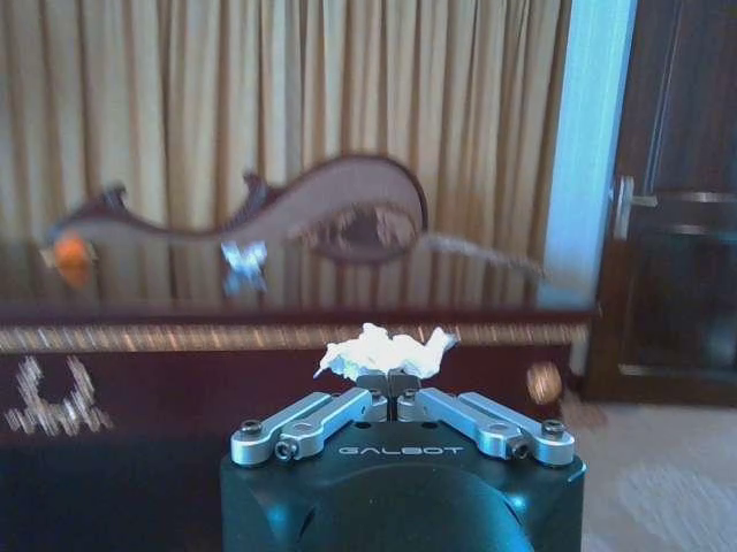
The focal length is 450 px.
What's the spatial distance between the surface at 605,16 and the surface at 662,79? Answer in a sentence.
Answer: The distance separating the surface at 605,16 and the surface at 662,79 is roughly 1.4 feet.
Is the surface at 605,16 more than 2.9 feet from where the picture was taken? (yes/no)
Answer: Yes.
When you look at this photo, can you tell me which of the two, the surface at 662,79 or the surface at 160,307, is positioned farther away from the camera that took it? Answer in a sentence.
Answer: For the surface at 662,79 versus the surface at 160,307, the deeper object is the surface at 662,79.
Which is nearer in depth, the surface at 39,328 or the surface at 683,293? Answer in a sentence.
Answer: Weighing the surface at 39,328 against the surface at 683,293 for camera distance, the nearer is the surface at 39,328.
